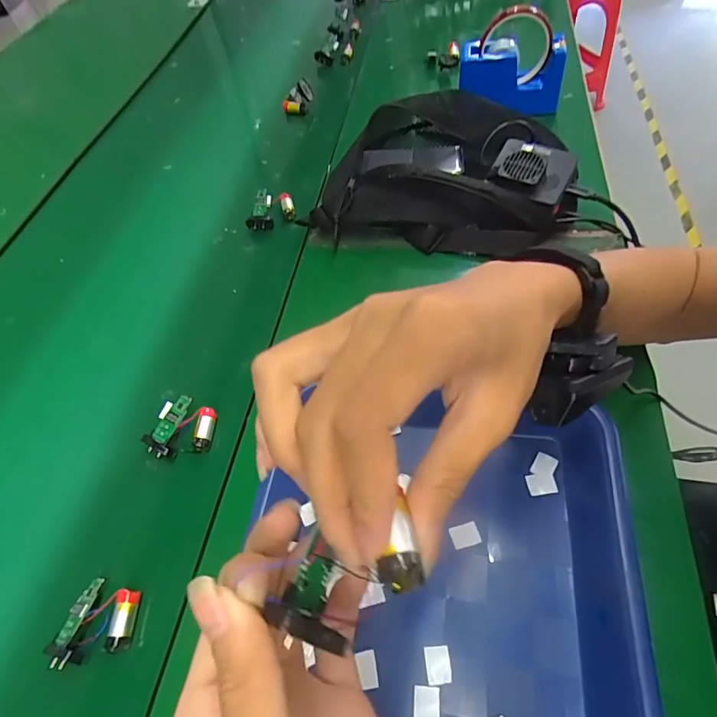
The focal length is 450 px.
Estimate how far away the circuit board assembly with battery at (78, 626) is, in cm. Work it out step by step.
Edges: (105, 578), (49, 669)
Physical size ~ 7.5 cm
Size in the image = sqrt((105 - 49)**2 + (669 - 578)**2) = 107 px
Distance = focal length * physical size / size in the image = 450 * 7.5 / 107 = 31.5 cm
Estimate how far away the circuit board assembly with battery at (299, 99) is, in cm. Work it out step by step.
Edges: (308, 82), (286, 115)
Physical size ~ 6.1 cm
Size in the image = sqrt((308 - 286)**2 + (115 - 82)**2) = 40 px
Distance = focal length * physical size / size in the image = 450 * 6.1 / 40 = 68.6 cm
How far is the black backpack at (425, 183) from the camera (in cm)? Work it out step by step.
Edges: (324, 187), (578, 203)
Physical size ~ 28.8 cm
Size in the image = sqrt((578 - 324)**2 + (203 - 187)**2) = 255 px
Distance = focal length * physical size / size in the image = 450 * 28.8 / 255 = 50.8 cm
